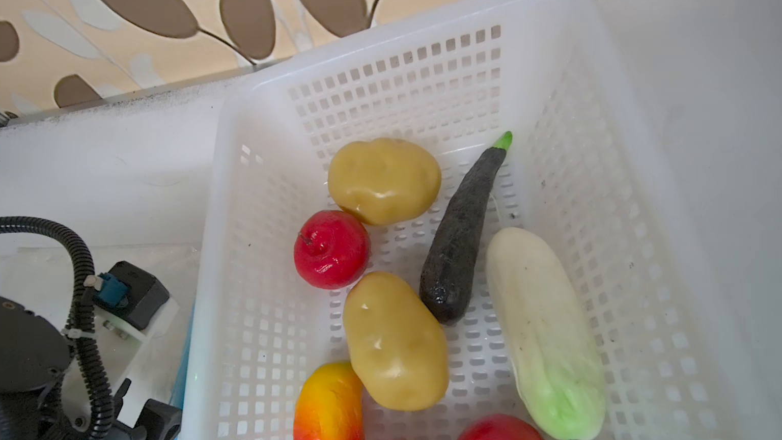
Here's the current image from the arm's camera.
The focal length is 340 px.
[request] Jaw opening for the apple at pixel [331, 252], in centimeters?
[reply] 5.7 centimeters
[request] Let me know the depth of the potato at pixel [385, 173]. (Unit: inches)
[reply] 10.5 inches
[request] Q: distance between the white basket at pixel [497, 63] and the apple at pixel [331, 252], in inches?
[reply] 7.1 inches
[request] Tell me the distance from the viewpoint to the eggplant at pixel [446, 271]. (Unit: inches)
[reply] 9.6 inches
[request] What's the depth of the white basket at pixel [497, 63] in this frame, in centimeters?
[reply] 25.4 centimeters
